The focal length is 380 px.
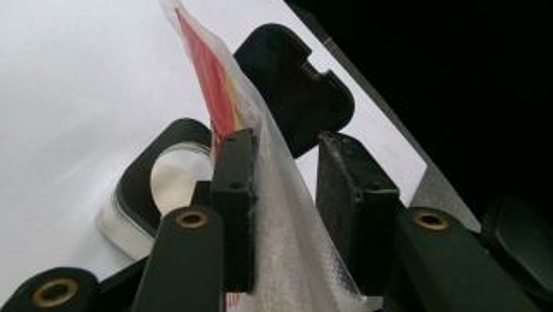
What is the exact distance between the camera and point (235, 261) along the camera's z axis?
8.1 centimetres

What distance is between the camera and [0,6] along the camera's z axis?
0.887 feet

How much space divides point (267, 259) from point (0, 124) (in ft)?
0.824

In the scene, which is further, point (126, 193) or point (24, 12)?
point (24, 12)

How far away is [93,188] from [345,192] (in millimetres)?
231

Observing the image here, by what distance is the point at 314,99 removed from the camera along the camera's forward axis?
0.209 meters

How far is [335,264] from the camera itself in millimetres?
79

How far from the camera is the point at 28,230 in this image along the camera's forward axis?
23.1 cm

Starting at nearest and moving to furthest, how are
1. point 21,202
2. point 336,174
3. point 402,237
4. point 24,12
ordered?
1. point 402,237
2. point 336,174
3. point 21,202
4. point 24,12

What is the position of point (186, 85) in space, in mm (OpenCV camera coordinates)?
(-83, -65, 340)

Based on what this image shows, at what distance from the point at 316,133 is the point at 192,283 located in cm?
17.1

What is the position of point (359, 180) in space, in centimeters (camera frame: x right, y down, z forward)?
(1.8, 0.5, 8.5)

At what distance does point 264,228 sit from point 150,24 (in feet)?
1.025

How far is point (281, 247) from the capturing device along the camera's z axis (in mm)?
83

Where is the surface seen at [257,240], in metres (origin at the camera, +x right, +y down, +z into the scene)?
(-0.004, 0.019, 0.085)

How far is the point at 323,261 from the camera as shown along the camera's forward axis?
3.14 inches

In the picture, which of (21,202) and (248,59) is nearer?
(248,59)

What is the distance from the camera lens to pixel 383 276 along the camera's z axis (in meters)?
0.085

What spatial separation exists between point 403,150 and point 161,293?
0.461m

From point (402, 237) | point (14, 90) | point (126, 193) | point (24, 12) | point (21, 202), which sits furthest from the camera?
point (24, 12)

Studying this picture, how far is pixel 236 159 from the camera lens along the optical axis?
0.094 metres

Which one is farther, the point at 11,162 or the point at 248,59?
the point at 11,162
